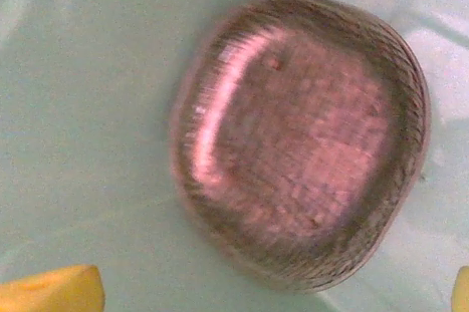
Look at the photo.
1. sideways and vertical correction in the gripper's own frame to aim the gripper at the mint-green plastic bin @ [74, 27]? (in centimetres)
left by 9.5; up by 4.0
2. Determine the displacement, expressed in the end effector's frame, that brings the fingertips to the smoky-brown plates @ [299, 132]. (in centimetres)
right by 1.3; down by 2.3; forward by 13.9
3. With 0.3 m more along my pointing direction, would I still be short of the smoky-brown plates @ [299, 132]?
No
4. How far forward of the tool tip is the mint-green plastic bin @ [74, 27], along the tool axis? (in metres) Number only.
0.119
